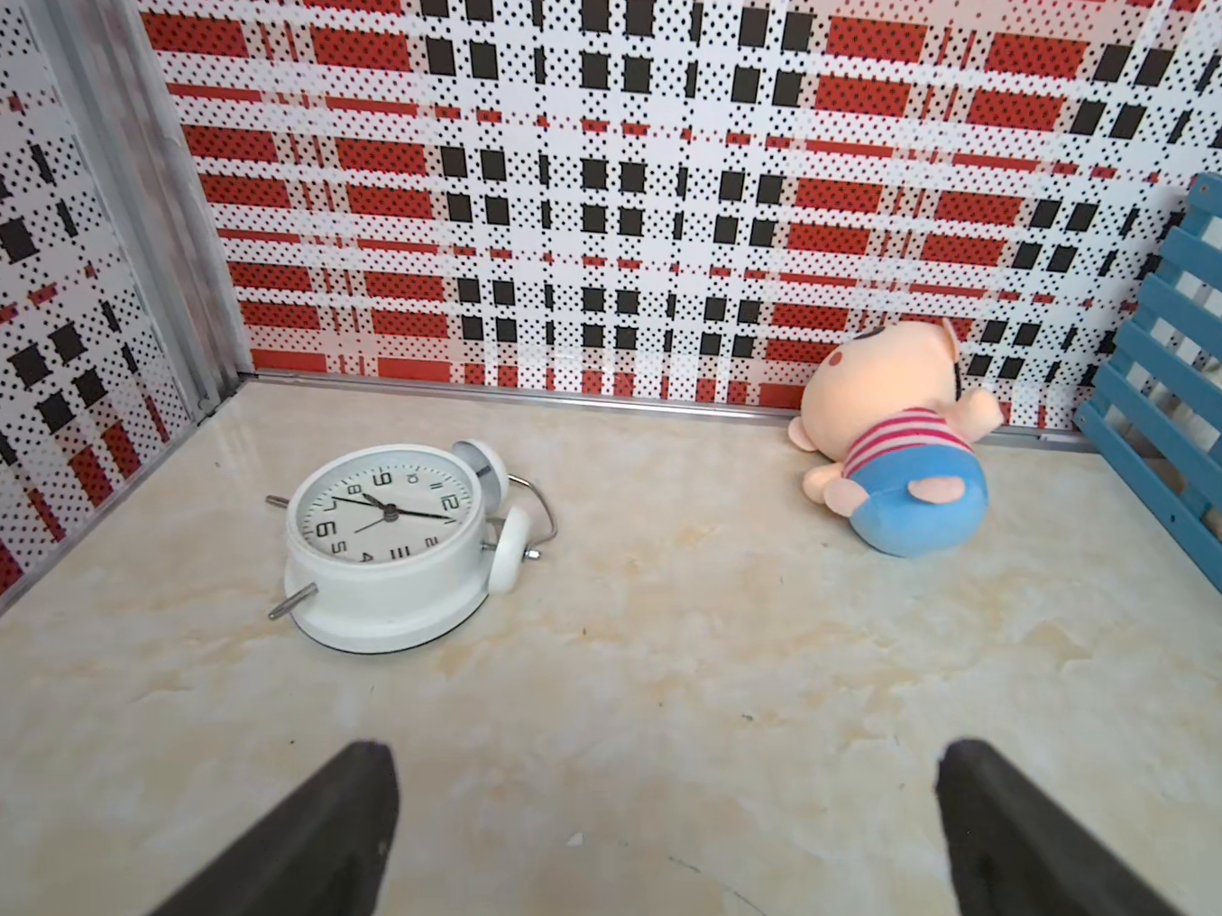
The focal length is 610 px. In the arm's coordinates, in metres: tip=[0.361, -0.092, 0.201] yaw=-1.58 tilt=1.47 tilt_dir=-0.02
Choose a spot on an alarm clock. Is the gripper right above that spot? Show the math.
Alarm clock: at (389, 547)
Spot straight below the gripper: below the picture
Offset right in the picture: about -0.130 m
Offset up in the picture: about 0.188 m
Picture right, in the arm's axes = (cos(yaw), sin(yaw)) = (cos(-1.58), sin(-1.58)) = (-0.009, -1.000)
Picture up, in the arm's axes = (-sin(yaw), cos(yaw)) = (1.000, -0.009)
Move = offset right * picture right + offset up * picture up = -0.130 * (-0.009, -1.000) + 0.188 * (1.000, -0.009) = (0.189, 0.128) m
Goal = tip + move = (0.361, -0.092) + (0.189, 0.128) = (0.550, 0.036) m
Length of the move = sqrt(0.189^2 + 0.128^2) = 0.228 m
Lined up (within 0.02 m)? 0.228 >= 0.02, so no
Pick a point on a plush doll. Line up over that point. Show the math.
Plush doll: at (900, 480)
Spot straight below the gripper: below the picture
Offset right in the picture: about 0.160 m
Offset up in the picture: about 0.243 m
Picture right, in the arm's axes = (cos(yaw), sin(yaw)) = (cos(-1.58), sin(-1.58)) = (-0.009, -1.000)
Picture up, in the arm's axes = (-sin(yaw), cos(yaw)) = (1.000, -0.009)
Move = offset right * picture right + offset up * picture up = 0.160 * (-0.009, -1.000) + 0.243 * (1.000, -0.009) = (0.242, -0.162) m
Goal = tip + move = (0.361, -0.092) + (0.242, -0.162) = (0.603, -0.254) m
Length of the move = sqrt(0.242^2 + (-0.162)^2) = 0.291 m
Lined up already (within 0.02 m)? 0.291 >= 0.02, so no
